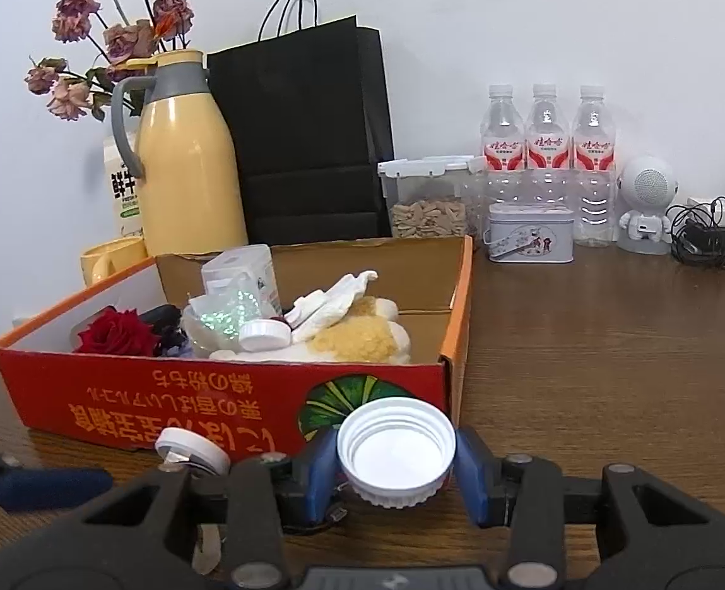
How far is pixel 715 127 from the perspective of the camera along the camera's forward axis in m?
0.523

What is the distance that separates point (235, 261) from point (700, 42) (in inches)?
27.60

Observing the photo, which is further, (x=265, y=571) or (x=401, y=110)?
(x=401, y=110)

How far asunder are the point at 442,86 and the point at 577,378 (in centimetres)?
50.8

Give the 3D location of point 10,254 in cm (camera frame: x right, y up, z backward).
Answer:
(-104.0, 13.6, -109.5)

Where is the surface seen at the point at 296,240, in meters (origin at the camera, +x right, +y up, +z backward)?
(-0.094, 0.077, -0.665)

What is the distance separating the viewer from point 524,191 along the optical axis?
605 millimetres

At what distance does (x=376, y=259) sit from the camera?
41.9cm

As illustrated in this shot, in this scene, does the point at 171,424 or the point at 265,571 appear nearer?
the point at 265,571

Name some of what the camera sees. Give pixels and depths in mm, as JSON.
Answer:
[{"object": "white ribbed cap", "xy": [396, 449], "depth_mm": 138}, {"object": "orange cardboard box", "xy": [459, 307], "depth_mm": 238}, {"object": "tin", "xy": [532, 240], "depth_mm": 544}, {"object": "yellow thermos", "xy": [188, 168], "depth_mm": 540}, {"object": "white astronaut speaker", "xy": [645, 206], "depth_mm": 554}]

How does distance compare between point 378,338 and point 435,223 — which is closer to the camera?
point 378,338

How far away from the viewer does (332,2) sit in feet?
2.107

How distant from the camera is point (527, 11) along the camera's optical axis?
0.563m

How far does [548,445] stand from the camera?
9.17 inches

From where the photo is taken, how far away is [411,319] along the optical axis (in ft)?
1.366

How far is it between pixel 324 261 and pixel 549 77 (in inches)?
17.43

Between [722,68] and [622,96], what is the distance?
183mm

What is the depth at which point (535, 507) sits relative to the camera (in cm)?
7.2
